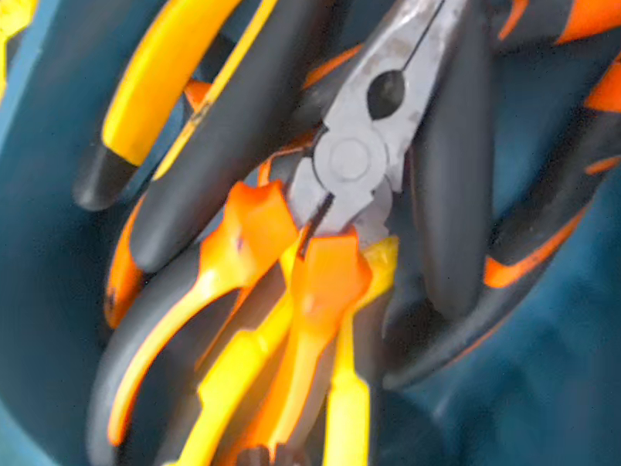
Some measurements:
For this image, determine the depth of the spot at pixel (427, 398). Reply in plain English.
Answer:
188 mm.
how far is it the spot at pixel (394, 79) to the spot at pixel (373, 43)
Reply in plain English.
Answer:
8 mm or so.
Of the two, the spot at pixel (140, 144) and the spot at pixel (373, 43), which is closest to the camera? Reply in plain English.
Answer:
Pretty sure it's the spot at pixel (373, 43).
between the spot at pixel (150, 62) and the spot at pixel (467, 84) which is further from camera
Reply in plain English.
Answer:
Looks like the spot at pixel (150, 62).
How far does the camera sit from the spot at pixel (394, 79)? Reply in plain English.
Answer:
Looks like 103 mm.
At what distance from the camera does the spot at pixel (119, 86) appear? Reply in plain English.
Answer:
Roughly 143 mm from the viewpoint.
